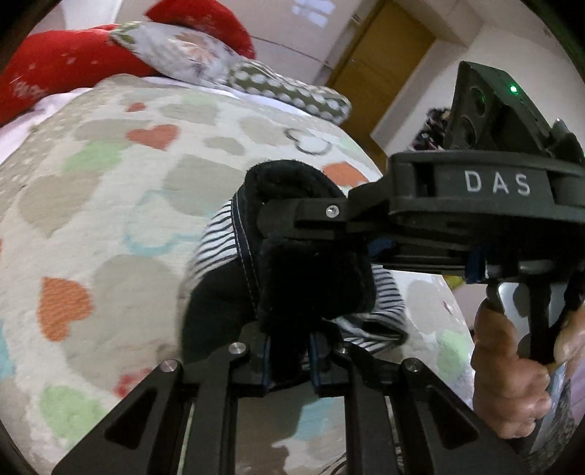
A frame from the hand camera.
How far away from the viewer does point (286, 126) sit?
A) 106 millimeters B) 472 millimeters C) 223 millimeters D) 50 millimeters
B
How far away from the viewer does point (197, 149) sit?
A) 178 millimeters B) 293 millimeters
B
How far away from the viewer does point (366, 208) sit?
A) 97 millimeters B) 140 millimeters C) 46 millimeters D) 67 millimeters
D
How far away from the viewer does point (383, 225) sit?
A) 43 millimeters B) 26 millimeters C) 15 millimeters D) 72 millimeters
D
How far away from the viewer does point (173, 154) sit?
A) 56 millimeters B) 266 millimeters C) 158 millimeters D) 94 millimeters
B
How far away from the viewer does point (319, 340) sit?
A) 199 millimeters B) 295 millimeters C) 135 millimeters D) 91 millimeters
D
